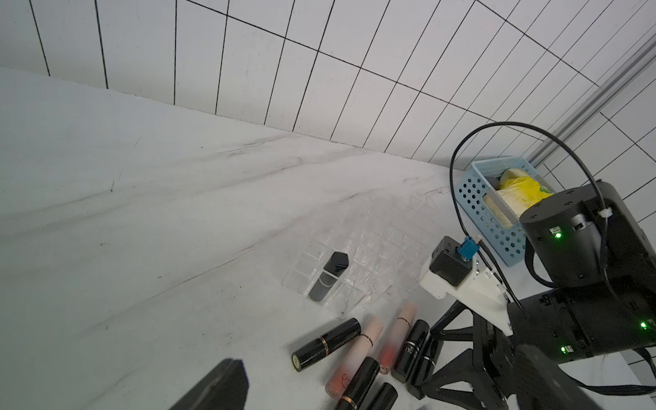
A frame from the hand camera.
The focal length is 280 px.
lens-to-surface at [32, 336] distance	243 mm
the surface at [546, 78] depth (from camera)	551 mm
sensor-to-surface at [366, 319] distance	348 mm
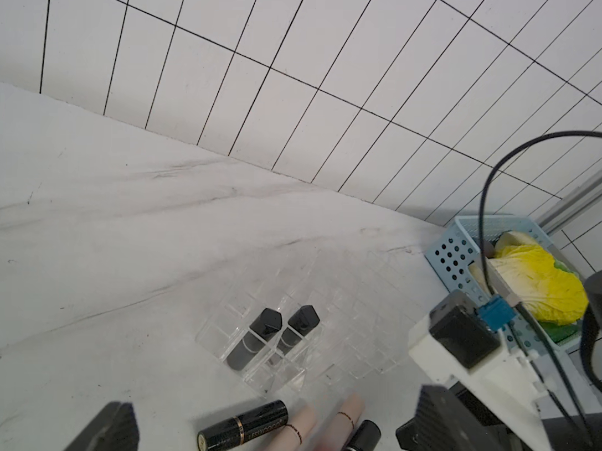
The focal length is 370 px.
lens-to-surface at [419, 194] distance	707 mm
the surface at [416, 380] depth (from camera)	474 mm
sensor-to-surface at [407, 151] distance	629 mm
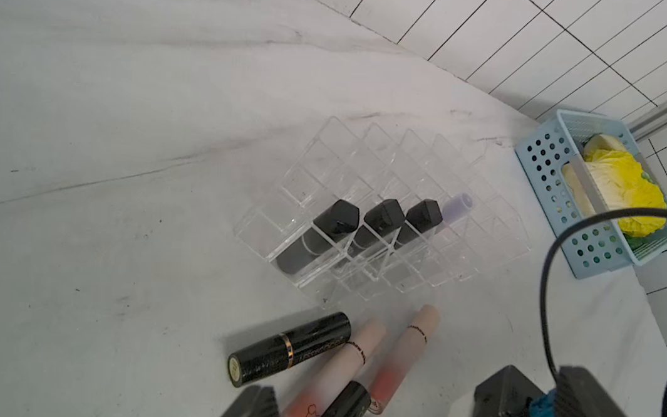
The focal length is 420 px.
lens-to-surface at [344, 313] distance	306 mm
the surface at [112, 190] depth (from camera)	271 mm
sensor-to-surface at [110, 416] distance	233 mm
